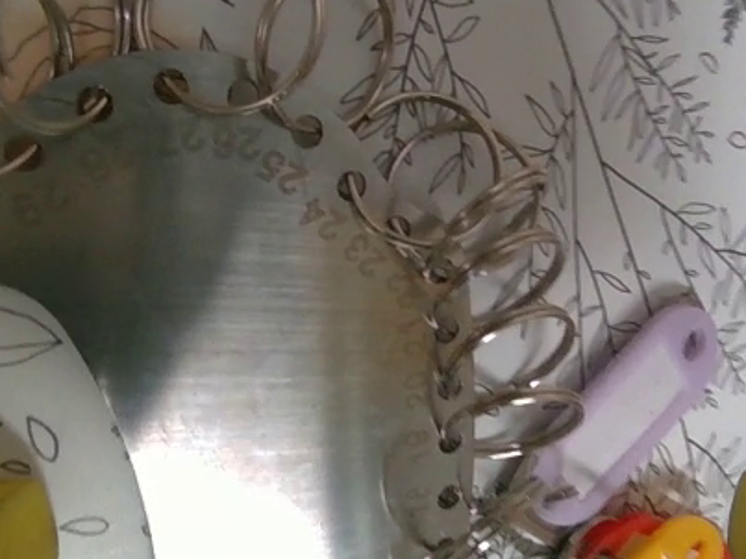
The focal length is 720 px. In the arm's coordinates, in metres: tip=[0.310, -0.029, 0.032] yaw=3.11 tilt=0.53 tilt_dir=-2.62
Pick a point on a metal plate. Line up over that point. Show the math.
Metal plate: at (252, 334)
Going straight down, the gripper lands at: (334, 446)
Gap right in the image: about -0.013 m
Gap up in the image: about 0.020 m
Image right, in the arm's axes = (cos(yaw), sin(yaw)) = (cos(3.11), sin(3.11)) = (-1.000, 0.032)
Image up, in the arm's axes = (-sin(yaw), cos(yaw)) = (-0.032, -1.000)
Move = gap right * image right + gap up * image up = -0.013 * (-1.000, 0.032) + 0.020 * (-0.032, -1.000) = (0.012, -0.020) m
New position = tip + move = (0.310, -0.029) + (0.012, -0.020) = (0.322, -0.049) m
Distance to move = sqrt(0.012^2 + (-0.020)^2) = 0.023 m
Already lined up (within 0.02 m)? 0.023 >= 0.02, so no
